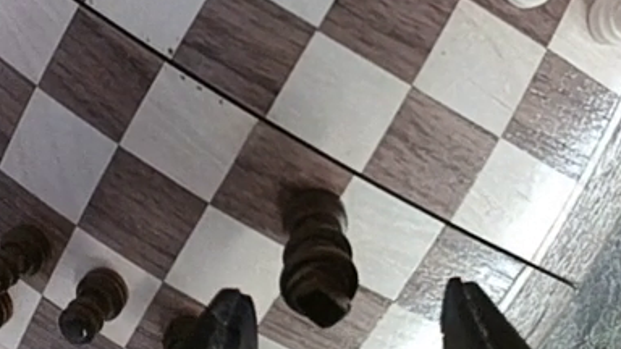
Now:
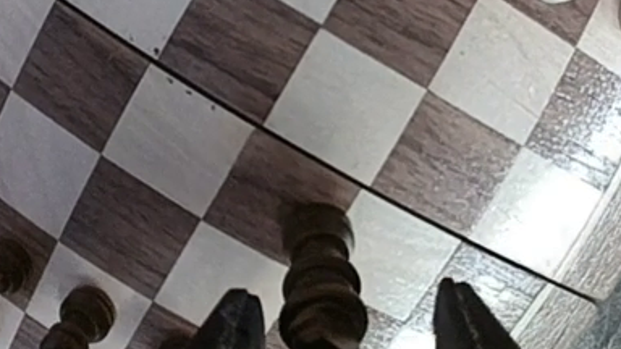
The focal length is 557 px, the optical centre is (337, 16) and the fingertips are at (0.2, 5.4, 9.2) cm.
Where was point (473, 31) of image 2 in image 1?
[452, 33]
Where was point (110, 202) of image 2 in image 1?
[126, 189]
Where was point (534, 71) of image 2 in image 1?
[509, 70]
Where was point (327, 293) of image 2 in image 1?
[322, 254]
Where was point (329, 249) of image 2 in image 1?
[324, 225]
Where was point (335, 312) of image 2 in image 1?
[329, 270]
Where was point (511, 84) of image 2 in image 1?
[488, 81]
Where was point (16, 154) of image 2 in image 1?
[40, 145]
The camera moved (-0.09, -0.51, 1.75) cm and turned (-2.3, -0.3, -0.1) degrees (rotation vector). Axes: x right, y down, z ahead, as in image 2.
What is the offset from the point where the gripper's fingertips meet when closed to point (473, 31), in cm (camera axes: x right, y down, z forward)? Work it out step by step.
In image 1: (452, 33)
Lens distortion: small
With the camera's turn undone = (452, 33) rotated by (2.3, 0.3, 0.1) degrees = (455, 11)
Disparity in y = 11 − 31 = -20 px
Pixels from centre = 11 − 16 = -5 px
Depth = (focal length × move down − pixels from centre × move ahead) / disparity = (557 × (-0.51) − (-5) × 1.75) / (-20) = (-284.07 − (-8.75)) / (-20) = -275.32 / (-20) = 13.8 cm
Right of the camera = (x − centre x) × depth / focal length = (473 − 337) × 13.8 / 557 = 3.4 cm
Down from the camera = (y − centre y) × depth / focal length = (31 − 16) × 13.8 / 557 = 0.4 cm
From the fingertips = (right, down, depth) − fingertips = (3.4, 0.4, 13.8) − (0.2, 5.4, 9.2) = (3.2, -5.0, 4.6) cm
Between the fingers? no
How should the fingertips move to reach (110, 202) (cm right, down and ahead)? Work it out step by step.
In image 1: (126, 189)
Lens distortion: too large to triangulate
Depth ≈ 13.1 cm
Right of the camera ≈ -5.9 cm
Down from the camera ≈ 4.8 cm
From the fingertips = (right, down, depth) − fingertips = (-5.9, 4.8, 13.1) − (0.2, 5.4, 9.2) = (-6.1, -0.6, 3.9) cm
Between the fingers? no
